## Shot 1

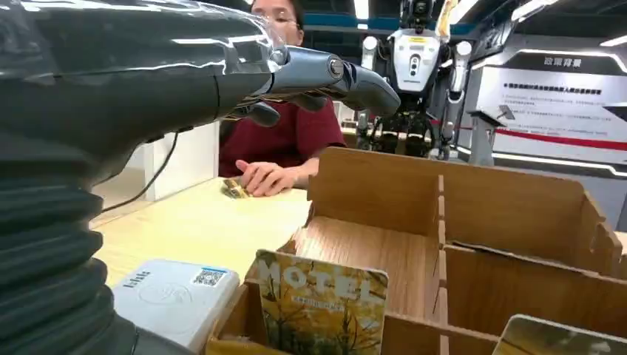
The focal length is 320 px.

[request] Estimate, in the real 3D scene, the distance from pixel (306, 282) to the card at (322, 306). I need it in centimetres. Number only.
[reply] 1.3
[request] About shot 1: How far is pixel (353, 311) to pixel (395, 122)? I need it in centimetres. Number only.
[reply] 190.0
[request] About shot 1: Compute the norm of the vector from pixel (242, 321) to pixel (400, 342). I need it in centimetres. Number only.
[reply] 7.6
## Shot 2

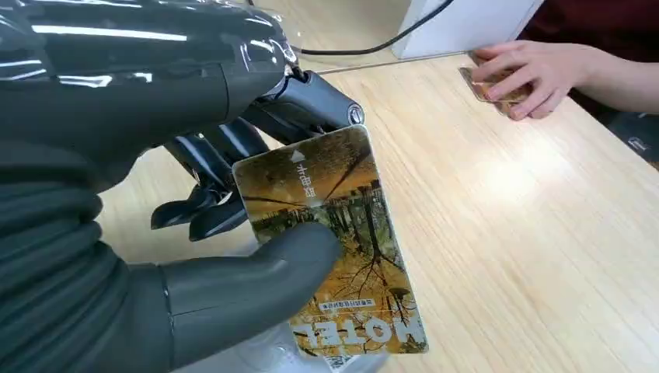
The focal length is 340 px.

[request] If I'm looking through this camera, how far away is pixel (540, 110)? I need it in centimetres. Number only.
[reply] 32.8
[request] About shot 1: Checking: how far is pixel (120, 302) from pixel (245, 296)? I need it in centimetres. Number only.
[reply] 11.2
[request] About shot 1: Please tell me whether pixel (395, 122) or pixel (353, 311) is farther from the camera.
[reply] pixel (395, 122)
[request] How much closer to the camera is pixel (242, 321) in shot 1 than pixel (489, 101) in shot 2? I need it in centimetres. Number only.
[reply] 18.2
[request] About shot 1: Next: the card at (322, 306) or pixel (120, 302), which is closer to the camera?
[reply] card at (322, 306)
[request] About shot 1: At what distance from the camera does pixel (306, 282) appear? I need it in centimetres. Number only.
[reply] 12.9
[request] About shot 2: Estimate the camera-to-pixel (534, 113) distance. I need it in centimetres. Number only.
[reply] 33.0
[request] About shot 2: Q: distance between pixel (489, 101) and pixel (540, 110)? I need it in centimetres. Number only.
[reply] 4.8
